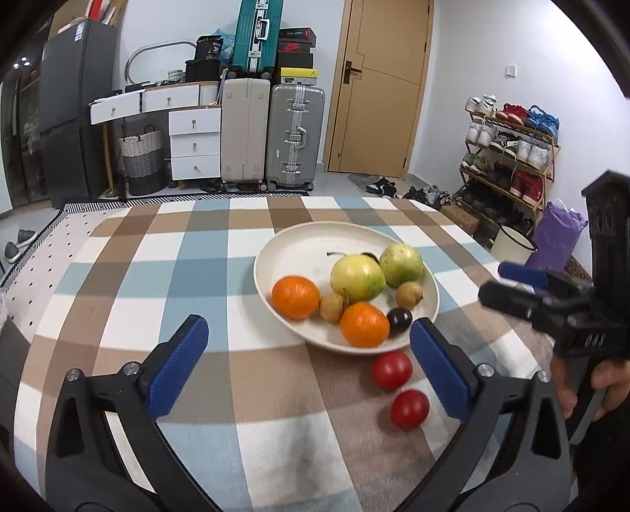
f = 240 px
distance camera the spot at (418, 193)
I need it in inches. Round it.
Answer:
66
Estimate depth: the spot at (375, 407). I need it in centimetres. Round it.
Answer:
15
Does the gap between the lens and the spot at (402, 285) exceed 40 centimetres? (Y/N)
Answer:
N
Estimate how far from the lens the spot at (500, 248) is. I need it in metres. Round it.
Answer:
0.96
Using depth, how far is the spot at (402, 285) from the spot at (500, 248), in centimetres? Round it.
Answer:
115
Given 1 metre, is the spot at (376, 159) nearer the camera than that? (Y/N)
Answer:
N
